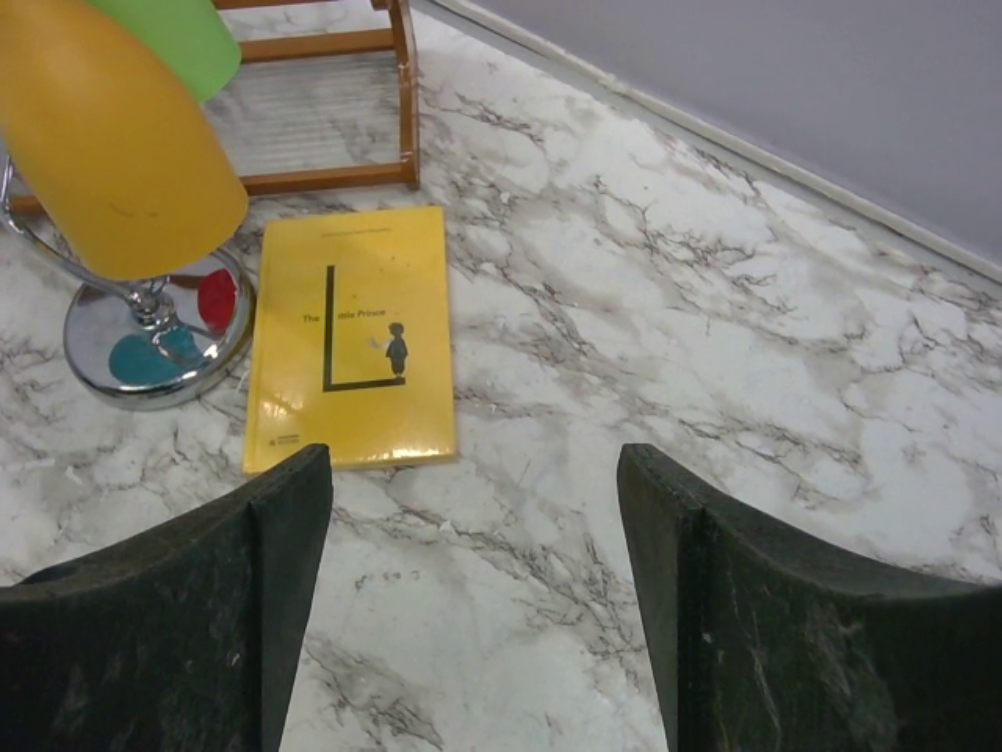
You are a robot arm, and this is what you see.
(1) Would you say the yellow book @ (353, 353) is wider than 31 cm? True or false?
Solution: False
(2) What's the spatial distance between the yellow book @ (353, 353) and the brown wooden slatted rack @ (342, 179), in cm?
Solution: About 16.4 cm
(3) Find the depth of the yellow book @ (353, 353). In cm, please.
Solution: About 45.6 cm
